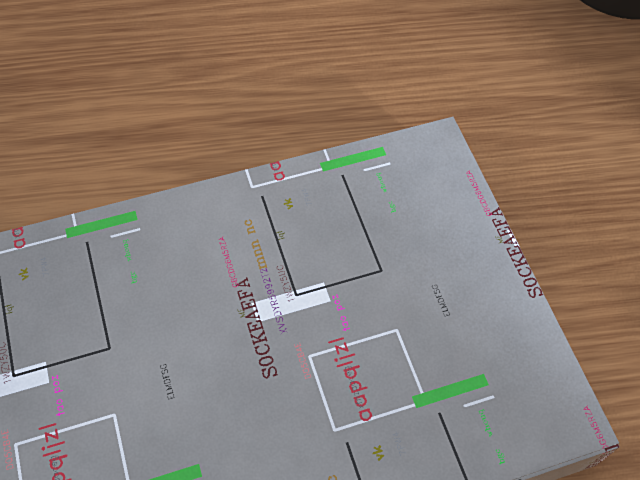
**Question:** The point at (179, 13) is how far from the camera?
**Answer:** Its depth is about 361 millimeters.

**Question:** What's the camera's distance to the point at (370, 422)?
**Answer:** Around 247 millimeters.

**Question:** What distance separates the point at (194, 17) from the point at (471, 370)?
**Answer:** Close to 204 millimeters.

**Question:** What's the distance between the point at (370, 422) and the point at (61, 384)?
**Answer:** 97 millimeters

